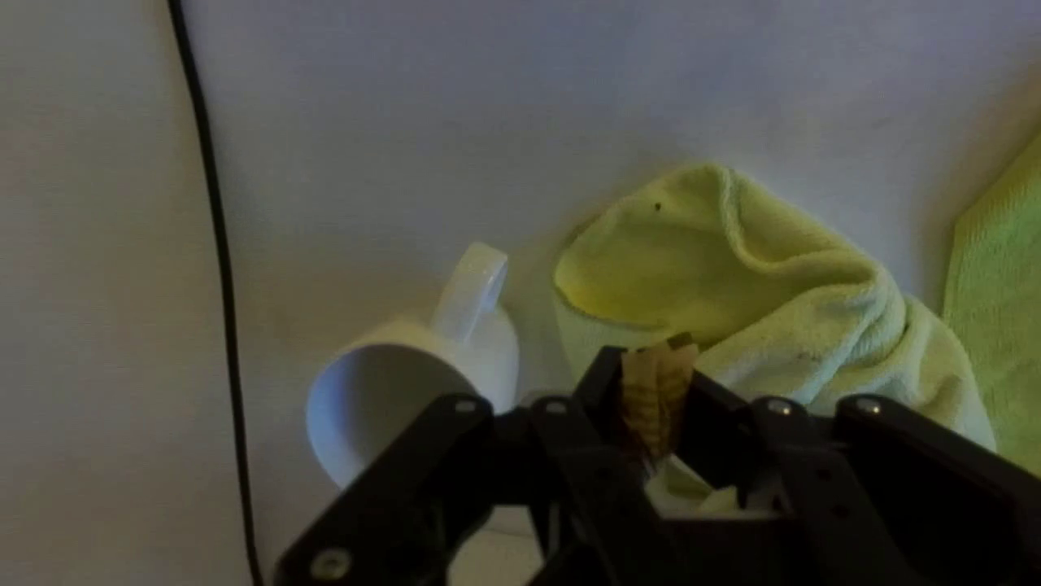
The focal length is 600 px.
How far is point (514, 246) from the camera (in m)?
0.32
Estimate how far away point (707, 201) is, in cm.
28.7
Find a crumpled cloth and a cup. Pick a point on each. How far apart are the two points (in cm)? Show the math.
Crumpled cloth: pixel (773, 317), depth ≈ 26.7 cm
Cup: pixel (492, 351), depth ≈ 26.4 cm
Offset across the image ≈ 12.6 cm
Depth offset = 26.7 - 26.4 = 0.3 cm
Total distance = sqrt(offset across the image^2 + depth offset^2) = sqrt(12.6^2 + 0.3^2) = 12.6 cm
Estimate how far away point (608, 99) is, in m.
0.28
